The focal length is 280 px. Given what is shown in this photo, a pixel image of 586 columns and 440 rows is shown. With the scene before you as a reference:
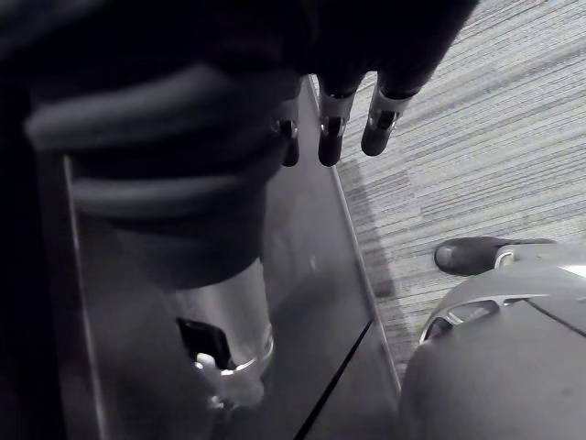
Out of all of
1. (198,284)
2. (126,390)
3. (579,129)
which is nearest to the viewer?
(198,284)

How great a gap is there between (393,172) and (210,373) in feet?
2.093

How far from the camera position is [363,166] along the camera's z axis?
0.666 meters

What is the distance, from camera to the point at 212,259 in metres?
0.063

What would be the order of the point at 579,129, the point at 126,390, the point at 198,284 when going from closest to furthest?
1. the point at 198,284
2. the point at 126,390
3. the point at 579,129

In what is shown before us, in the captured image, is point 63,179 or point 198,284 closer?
point 198,284

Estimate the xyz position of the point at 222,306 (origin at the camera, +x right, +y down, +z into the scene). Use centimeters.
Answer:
(-1.6, 2.0, 7.1)

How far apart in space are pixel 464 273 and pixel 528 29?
0.497m

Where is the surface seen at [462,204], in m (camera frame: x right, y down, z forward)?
(0.371, -0.049, 0.578)

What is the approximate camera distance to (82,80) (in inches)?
1.59

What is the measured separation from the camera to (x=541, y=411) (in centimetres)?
11.4

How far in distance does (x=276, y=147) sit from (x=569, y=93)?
2.428 feet

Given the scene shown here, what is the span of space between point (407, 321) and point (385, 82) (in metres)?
0.620

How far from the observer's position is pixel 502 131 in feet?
1.818

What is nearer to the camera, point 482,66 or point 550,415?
point 550,415

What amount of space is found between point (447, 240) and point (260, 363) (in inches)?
24.05

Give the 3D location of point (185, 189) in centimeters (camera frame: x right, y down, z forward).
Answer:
(-1.7, -0.7, 4.9)

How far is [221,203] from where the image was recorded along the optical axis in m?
0.055

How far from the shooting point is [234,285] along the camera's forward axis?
0.070 metres

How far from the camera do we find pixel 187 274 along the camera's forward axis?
62 mm

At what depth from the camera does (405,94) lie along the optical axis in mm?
120

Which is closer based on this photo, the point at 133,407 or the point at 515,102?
the point at 133,407

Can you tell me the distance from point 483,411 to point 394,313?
1.748 feet
